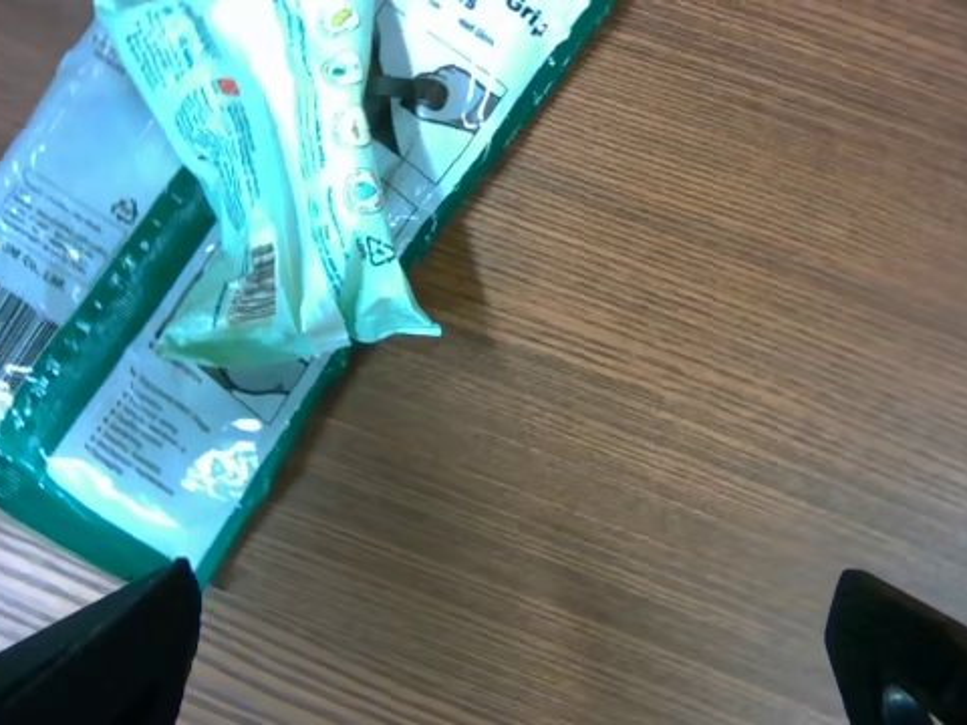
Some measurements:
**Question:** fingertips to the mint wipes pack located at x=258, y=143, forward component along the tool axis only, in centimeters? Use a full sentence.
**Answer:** In the pointing direction, the distance still to close between the jaws and the mint wipes pack located at x=258, y=143 is 12.4 cm.

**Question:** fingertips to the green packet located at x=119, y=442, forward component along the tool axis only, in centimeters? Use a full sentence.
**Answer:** In the pointing direction, the distance still to close between the jaws and the green packet located at x=119, y=442 is 11.1 cm.

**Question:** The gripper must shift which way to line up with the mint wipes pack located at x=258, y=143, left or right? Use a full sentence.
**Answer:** To line up with the mint wipes pack located at x=258, y=143, the gripper must shift left.

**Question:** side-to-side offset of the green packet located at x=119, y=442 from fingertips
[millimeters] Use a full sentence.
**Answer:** The lateral move that lines the hand up with the green packet located at x=119, y=442 is 131 mm to the left.

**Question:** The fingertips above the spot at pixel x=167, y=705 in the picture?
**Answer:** Yes.

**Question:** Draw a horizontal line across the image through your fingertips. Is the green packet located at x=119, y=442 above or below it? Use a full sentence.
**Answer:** In the image, the green packet located at x=119, y=442 is above the fingertips.

